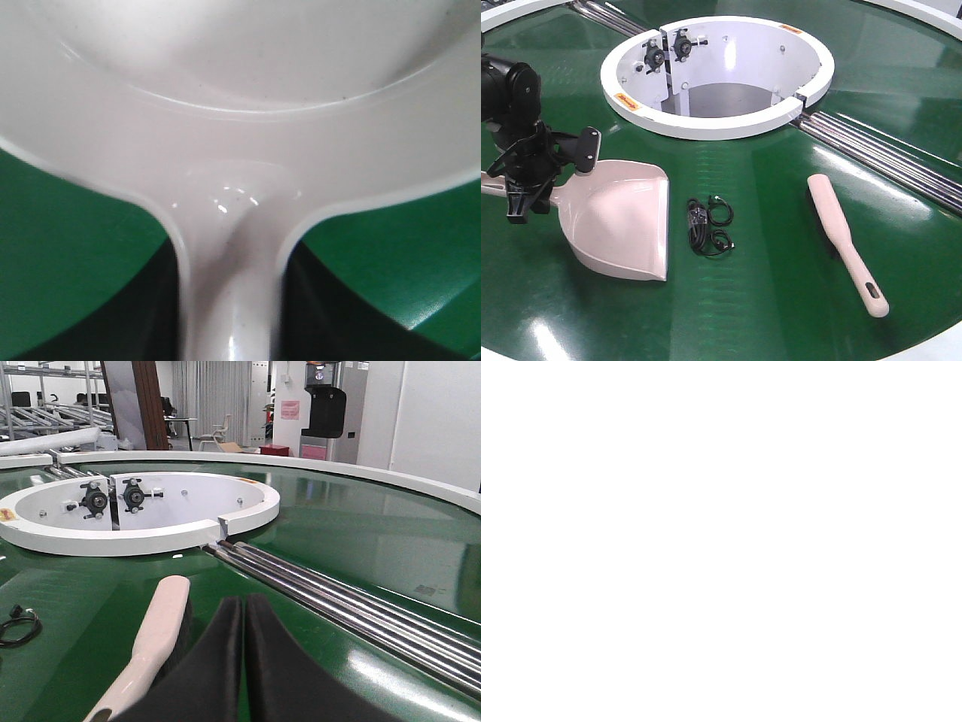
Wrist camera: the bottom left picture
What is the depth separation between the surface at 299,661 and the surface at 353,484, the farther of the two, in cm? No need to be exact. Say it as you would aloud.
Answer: One hundred eighteen centimetres.
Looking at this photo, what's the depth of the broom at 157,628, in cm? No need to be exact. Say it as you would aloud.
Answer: Thirty-four centimetres.
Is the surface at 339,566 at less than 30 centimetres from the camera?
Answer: Nope.
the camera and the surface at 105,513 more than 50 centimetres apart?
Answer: Yep.
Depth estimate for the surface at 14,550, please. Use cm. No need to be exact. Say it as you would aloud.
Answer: Sixty-five centimetres.
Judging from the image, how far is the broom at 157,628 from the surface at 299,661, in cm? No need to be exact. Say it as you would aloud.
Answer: Twenty-nine centimetres.
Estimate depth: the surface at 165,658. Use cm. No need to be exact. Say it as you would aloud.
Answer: Thirty-one centimetres.
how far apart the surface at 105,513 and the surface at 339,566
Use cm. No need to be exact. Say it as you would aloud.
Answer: Seventy-three centimetres.
